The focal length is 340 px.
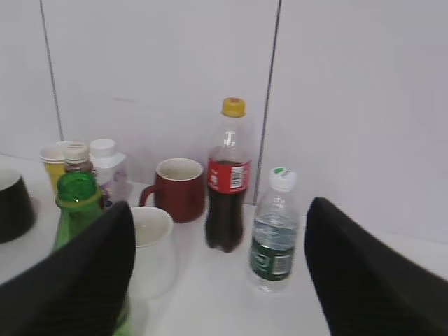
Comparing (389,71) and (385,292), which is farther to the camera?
(389,71)

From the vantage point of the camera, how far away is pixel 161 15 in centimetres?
49.5

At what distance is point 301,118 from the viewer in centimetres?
50.3

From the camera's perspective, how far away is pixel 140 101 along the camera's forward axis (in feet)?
1.865

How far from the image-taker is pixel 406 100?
1.483 ft

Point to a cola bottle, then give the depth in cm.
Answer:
(228, 182), 42.7 cm

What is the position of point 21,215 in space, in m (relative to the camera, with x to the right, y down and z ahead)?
(-0.290, 0.087, 0.494)

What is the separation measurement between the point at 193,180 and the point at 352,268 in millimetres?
429

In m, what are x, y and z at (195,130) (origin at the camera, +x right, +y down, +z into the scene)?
(-0.049, -0.040, 0.561)

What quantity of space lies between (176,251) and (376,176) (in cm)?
30.9

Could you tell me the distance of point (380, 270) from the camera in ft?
0.250

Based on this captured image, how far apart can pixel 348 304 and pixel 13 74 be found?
2.282 ft

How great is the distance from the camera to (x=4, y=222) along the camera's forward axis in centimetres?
47.4

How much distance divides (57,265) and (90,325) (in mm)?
17

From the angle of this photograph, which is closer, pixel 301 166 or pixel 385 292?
pixel 385 292

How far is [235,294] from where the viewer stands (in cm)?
41.4

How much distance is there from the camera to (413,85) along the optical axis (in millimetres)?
442
